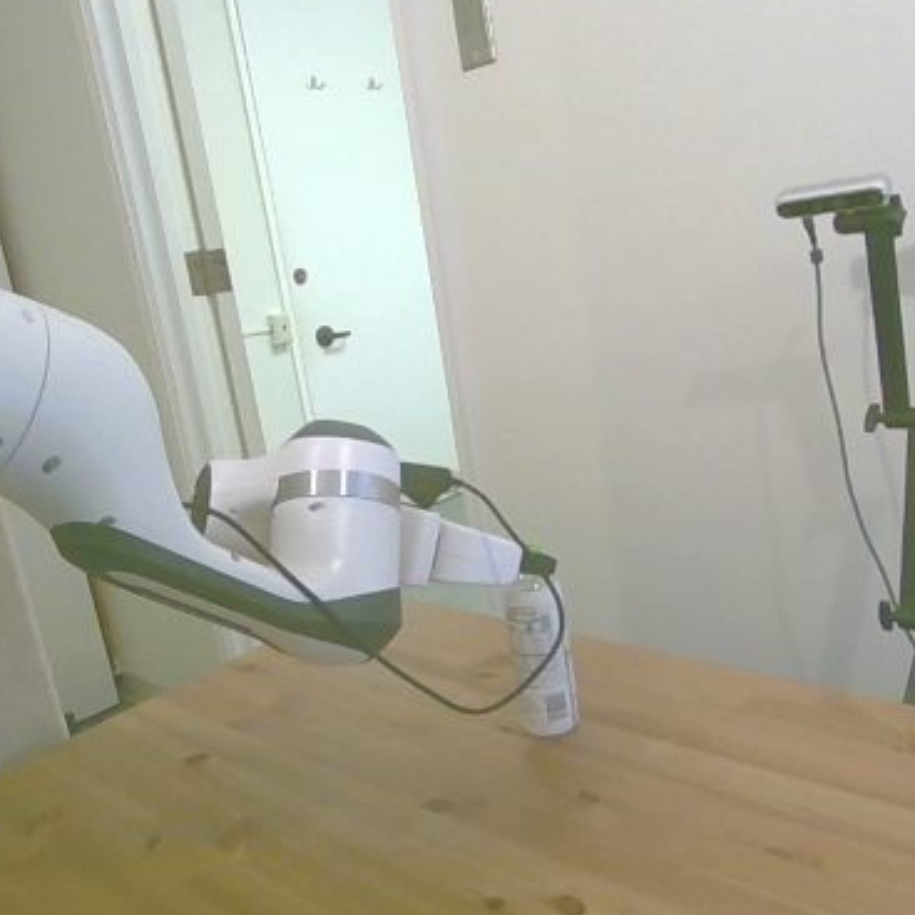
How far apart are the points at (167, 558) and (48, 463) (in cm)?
9.0
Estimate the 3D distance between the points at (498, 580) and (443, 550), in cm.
5.5
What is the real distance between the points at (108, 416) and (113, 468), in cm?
3.0
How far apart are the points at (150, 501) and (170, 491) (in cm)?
1.5
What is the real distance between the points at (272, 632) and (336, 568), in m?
0.062
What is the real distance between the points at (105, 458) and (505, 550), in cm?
36.3
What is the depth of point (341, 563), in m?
0.694
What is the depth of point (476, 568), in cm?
81.8
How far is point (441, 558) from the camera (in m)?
0.812
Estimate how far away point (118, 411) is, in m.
0.552
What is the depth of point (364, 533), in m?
0.708
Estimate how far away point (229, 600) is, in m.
0.623
